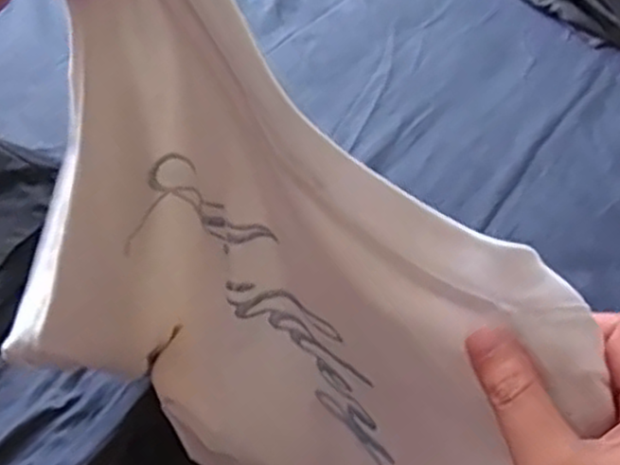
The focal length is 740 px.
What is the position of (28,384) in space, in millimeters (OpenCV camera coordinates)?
(-241, 131, 627)

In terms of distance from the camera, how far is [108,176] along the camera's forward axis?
0.409 meters

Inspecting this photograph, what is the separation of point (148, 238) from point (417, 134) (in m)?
0.408

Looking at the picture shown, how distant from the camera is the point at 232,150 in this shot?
36.5 cm

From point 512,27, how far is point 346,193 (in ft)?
2.250

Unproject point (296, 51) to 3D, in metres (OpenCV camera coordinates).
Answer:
(-0.016, -0.210, 0.884)

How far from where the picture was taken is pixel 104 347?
1.699 feet

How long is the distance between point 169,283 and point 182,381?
72 millimetres

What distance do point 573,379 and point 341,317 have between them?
0.626ft

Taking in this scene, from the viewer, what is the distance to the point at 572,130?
0.811 metres

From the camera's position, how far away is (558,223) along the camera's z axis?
0.739 meters

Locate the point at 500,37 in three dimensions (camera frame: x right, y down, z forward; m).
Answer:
(0.226, -0.230, 0.902)

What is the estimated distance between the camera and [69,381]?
2.073 feet

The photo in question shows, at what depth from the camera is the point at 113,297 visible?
48.9 cm

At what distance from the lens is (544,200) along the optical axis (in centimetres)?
75.5

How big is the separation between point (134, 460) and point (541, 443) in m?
0.391

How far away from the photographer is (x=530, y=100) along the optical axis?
837mm
